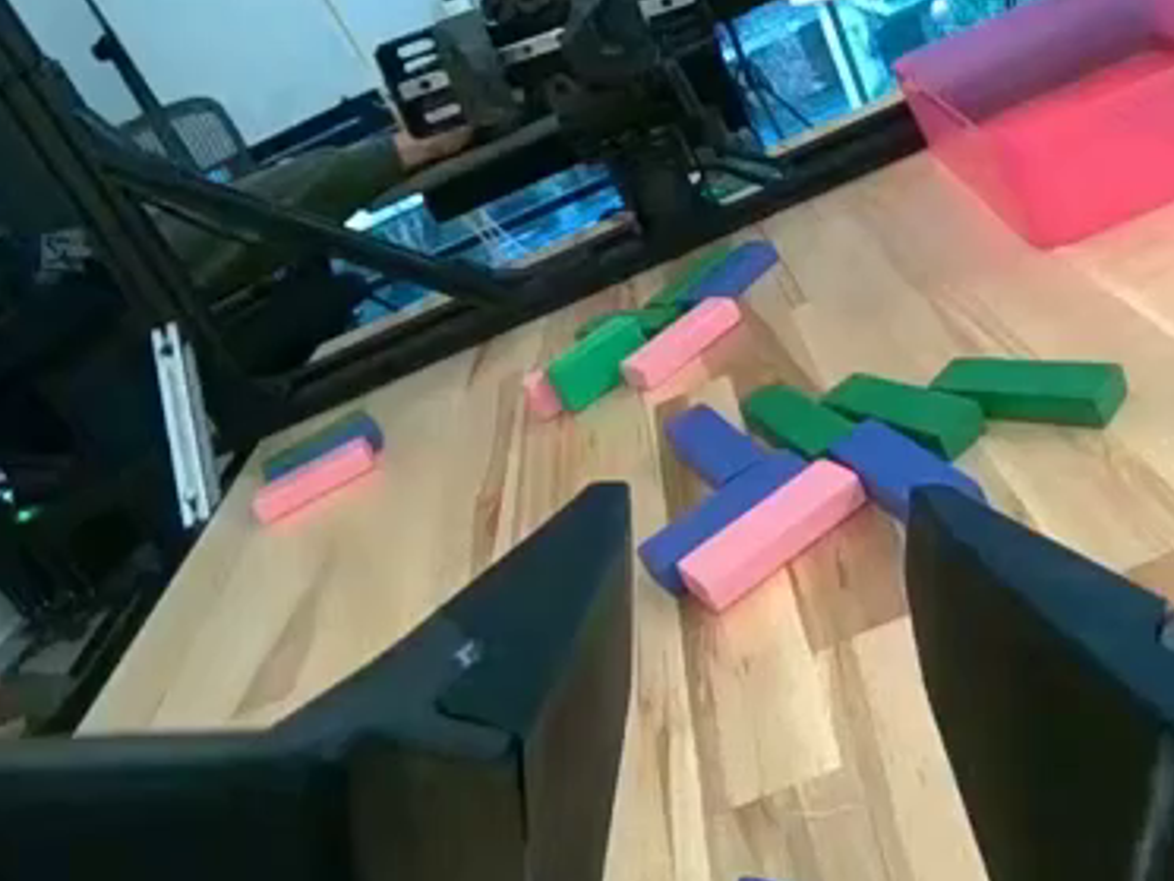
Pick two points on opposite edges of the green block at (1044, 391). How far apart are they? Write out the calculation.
Physical span ~ 7.7 cm
Edges: (932, 386), (1124, 396)
Apparent span = sqrt((1124 - 932)**2 + (396 - 386)**2) = 192 px
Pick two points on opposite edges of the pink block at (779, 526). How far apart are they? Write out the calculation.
Physical span ~ 7.5 cm
Edges: (691, 592), (851, 474)
Apparent span = sqrt((851 - 691)**2 + (592 - 474)**2) = 199 px
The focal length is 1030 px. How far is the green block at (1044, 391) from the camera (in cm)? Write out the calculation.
Distance = focal length * physical span / apparent span = 1030 * 7.7 / 192 = 41.3 cm
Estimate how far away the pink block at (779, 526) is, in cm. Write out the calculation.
Distance = focal length * physical span / apparent span = 1030 * 7.5 / 199 = 38.8 cm
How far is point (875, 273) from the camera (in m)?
0.587
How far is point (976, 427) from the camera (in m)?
0.405
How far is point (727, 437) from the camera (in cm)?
47.3
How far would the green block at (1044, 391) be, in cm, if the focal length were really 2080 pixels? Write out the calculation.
Distance = focal length * physical span / apparent span = 2080 * 7.7 / 192 = 83.4 cm
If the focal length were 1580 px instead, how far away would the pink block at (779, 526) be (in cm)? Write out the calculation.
Distance = focal length * physical span / apparent span = 1580 * 7.5 / 199 = 59.5 cm
